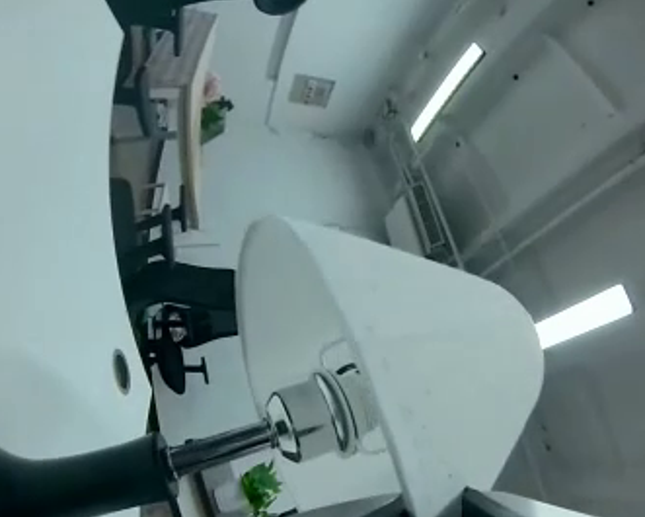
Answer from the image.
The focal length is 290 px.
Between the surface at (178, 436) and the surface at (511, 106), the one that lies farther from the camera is the surface at (511, 106).
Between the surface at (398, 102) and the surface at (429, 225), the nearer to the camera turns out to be the surface at (429, 225).
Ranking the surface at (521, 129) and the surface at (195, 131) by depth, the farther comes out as the surface at (521, 129).
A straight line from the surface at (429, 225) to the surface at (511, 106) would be 1.6 metres long.
